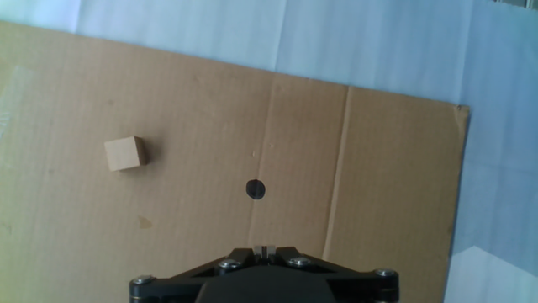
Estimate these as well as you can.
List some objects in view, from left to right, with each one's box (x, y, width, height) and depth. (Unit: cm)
- wooden cube: [104, 136, 42, 35], 38.0 cm
- black round disc: [246, 179, 20, 20], 42.2 cm

